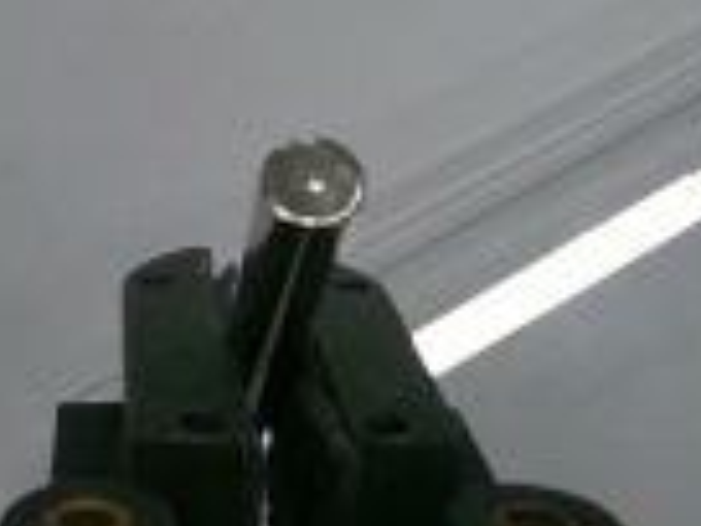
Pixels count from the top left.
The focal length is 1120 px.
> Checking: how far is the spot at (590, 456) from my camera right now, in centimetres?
About 14.2 centimetres.
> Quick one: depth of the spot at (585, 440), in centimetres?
About 14.3 centimetres.
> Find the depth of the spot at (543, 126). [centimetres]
About 16.2 centimetres.
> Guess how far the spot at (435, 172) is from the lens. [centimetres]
About 15.6 centimetres.
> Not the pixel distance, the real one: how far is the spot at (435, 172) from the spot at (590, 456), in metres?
About 0.042 metres.
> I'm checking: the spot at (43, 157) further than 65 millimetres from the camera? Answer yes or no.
Yes.
